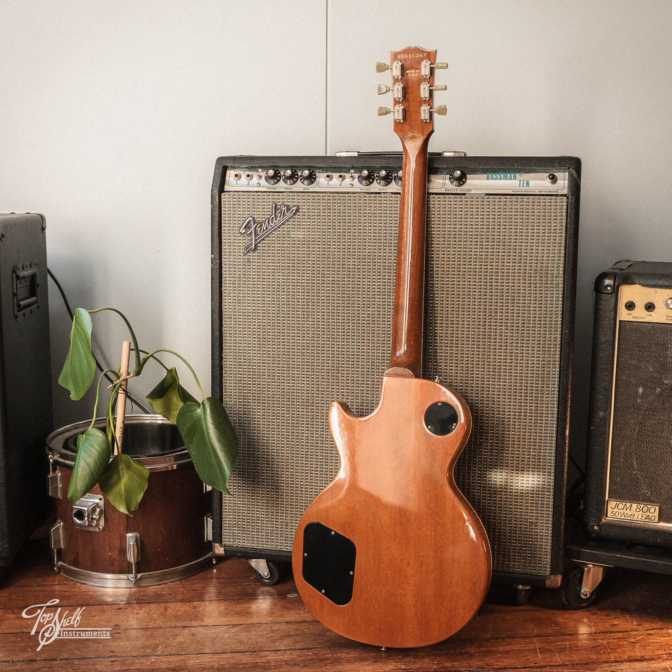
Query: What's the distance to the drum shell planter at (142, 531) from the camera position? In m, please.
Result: 1.84
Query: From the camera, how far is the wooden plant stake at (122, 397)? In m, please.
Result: 1.86
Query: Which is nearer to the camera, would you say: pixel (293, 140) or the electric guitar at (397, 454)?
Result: electric guitar at (397, 454)
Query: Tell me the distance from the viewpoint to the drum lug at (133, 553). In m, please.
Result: 1.83
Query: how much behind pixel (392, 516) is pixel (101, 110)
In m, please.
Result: 0.47
